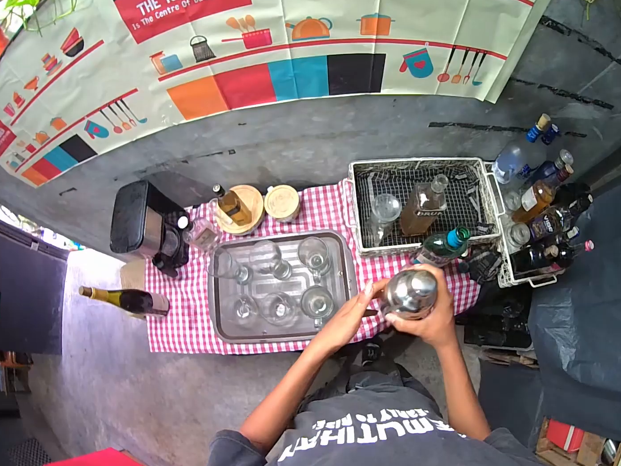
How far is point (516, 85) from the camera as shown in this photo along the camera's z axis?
419mm

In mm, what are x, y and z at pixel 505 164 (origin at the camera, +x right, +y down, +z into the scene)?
(543, -199, 611)

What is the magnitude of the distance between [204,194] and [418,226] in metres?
0.671

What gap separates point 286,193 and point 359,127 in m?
0.283

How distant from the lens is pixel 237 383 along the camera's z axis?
133.0 cm

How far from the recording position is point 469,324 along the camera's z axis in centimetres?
109.7

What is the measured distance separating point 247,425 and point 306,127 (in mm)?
623

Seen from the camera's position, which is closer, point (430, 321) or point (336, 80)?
point (430, 321)

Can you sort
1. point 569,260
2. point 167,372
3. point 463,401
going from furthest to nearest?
1. point 167,372
2. point 569,260
3. point 463,401

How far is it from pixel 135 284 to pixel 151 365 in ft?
2.371

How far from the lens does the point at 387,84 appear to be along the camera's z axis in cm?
47.8

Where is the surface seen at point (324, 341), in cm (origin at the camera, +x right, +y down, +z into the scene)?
(1.7, 15.9, 38.3)

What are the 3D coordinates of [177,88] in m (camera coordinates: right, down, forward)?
(-0.271, -0.283, 0.442)

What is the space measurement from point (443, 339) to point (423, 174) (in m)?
0.547

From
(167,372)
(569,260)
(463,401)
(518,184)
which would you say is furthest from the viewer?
(167,372)

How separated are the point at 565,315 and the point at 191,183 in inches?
50.93

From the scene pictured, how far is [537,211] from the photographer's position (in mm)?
608

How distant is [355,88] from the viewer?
1.619ft

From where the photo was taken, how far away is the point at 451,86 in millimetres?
463

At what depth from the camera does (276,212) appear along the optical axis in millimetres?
768

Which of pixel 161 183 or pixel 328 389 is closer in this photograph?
pixel 328 389

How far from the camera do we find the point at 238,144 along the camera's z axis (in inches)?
25.72
